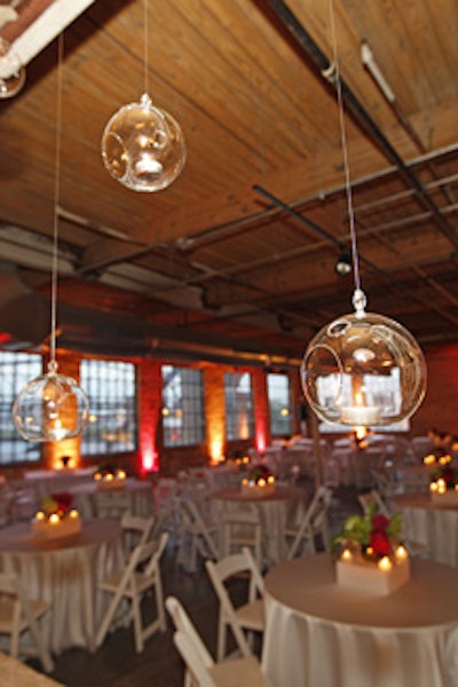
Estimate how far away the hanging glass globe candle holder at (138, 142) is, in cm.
159.3
